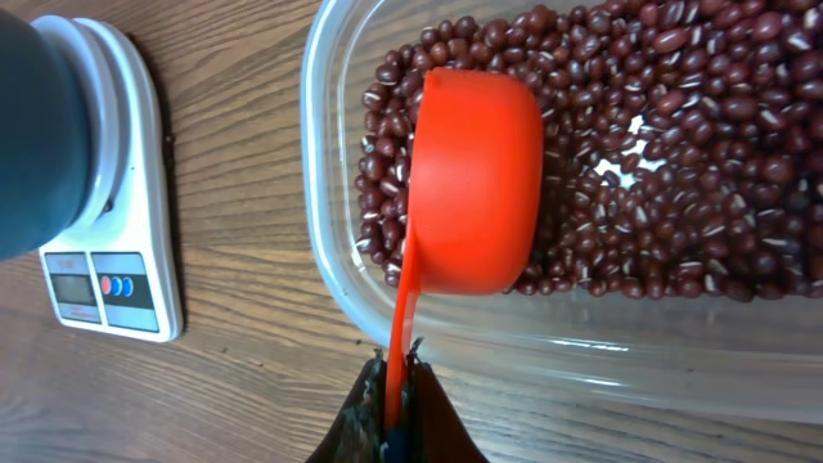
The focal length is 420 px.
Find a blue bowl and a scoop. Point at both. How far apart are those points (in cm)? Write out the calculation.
Blue bowl: pixel (44, 120), depth ~ 21.6 cm
Scoop: pixel (479, 135), depth ~ 9.5 cm
Difference in the image plane ~ 20.9 cm
Depth difference = 21.6 - 9.5 = 12.1 cm
Distance = sqrt(difference in the image plane**2 + depth difference**2) = sqrt(20.9**2 + 12.1**2) = 24.1 cm
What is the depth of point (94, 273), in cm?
29.7
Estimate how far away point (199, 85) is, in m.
0.260
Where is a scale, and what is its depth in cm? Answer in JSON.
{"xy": [107, 259], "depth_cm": 28.5}
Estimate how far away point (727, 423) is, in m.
0.140
